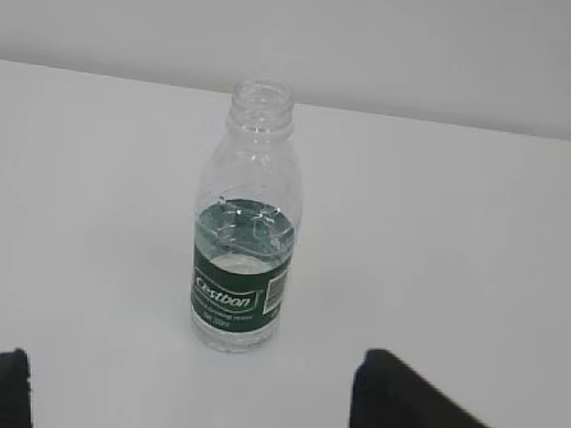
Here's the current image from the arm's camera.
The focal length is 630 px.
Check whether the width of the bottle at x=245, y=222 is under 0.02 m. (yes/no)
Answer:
No.
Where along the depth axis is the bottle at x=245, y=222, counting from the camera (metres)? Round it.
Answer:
0.32 m.
